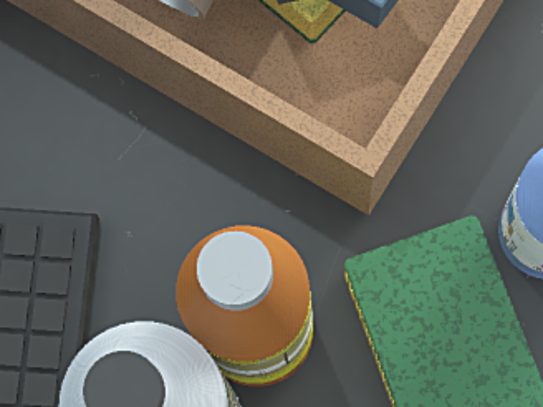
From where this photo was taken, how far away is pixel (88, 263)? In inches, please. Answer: ~26.6 inches
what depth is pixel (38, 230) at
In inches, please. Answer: ~26.8 inches
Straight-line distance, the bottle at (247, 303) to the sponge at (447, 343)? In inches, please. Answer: ~6.4 inches
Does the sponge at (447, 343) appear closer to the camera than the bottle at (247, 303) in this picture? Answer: nope
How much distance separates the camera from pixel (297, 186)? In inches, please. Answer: ~27.3 inches
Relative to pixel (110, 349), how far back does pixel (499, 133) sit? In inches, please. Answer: ~6.3 inches
